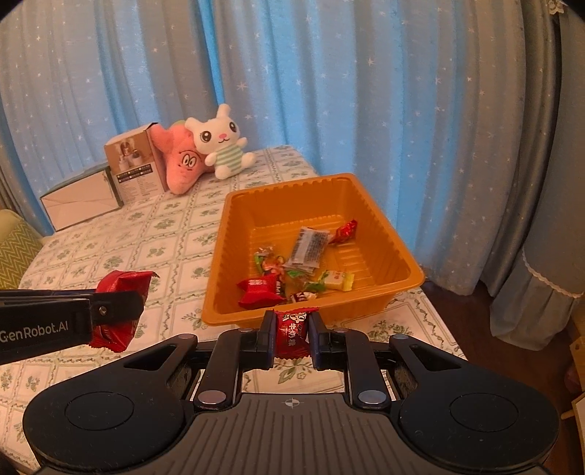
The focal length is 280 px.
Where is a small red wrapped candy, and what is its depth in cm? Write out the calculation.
Location: (293, 333)
Edges: (296, 310), (297, 359)
Apparent span = √((297 - 296)² + (359 - 310)²) = 49 px
Actual span ≈ 2.4 cm
Distance = focal length · actual span / apparent span = 280 · 2.4 / 49 = 13.7 cm
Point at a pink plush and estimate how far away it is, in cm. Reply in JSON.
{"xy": [183, 164], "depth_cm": 63.6}
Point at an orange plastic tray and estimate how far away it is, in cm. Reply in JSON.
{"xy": [388, 234], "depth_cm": 30.4}
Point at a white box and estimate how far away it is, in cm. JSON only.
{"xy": [82, 199], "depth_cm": 60.1}
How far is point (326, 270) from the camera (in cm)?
35.0
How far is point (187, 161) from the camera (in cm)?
64.3
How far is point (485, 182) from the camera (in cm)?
83.7
